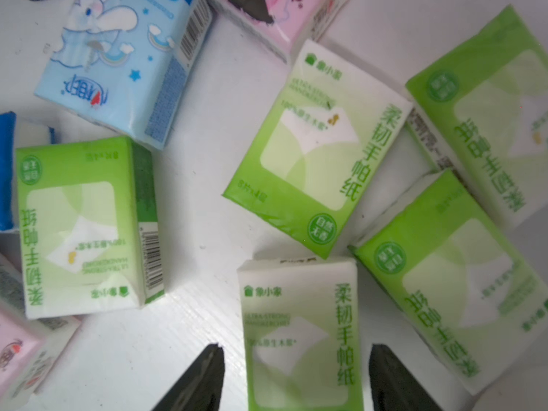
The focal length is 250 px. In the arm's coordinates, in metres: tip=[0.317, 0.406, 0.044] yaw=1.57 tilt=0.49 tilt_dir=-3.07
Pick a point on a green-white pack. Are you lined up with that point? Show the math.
Green-white pack: at (302, 304)
Spot straight below the gripper: (292, 358)
Error right in the picture ≈ 0.004 m
Error up in the picture ≈ 0.021 m
Picture right, in the arm's axes = (cos(yaw), sin(yaw)) = (cos(1.57), sin(1.57)) = (0.001, 1.000)
Picture up, in the arm's axes = (-sin(yaw), cos(yaw)) = (-1.000, 0.001)
Move = error right × picture right + error up × picture up = 0.004 × (0.001, 1.000) + 0.021 × (-1.000, 0.001) = (-0.021, 0.004) m
Goal = tip + move = (0.317, 0.406) + (-0.021, 0.004) = (0.296, 0.410) m
Length of the move = √((-0.021)² + 0.004²) = 0.021 m
Lined up (within 0.02 m)? 0.021 ≥ 0.02, so no
